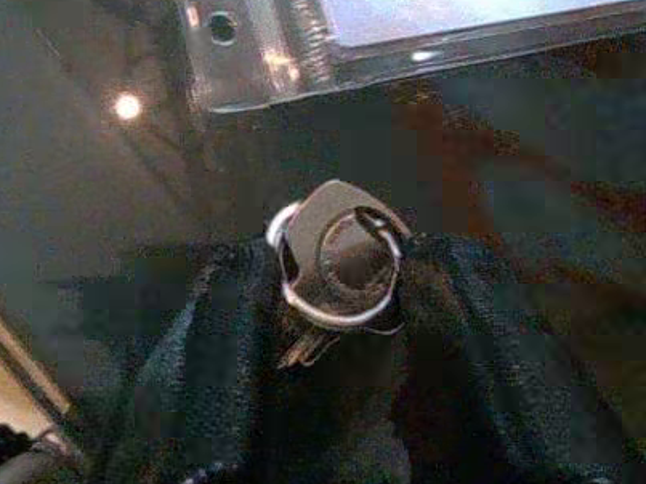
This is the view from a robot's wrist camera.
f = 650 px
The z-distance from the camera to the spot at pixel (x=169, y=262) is 11.2 centimeters.
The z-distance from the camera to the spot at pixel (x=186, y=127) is 11.5 centimeters.
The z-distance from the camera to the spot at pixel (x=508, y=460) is 6.4 centimeters.
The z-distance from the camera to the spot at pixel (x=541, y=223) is 13.5 centimeters.
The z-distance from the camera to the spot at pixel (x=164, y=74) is 11.4 centimeters.
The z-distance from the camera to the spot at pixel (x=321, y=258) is 10.3 centimeters.
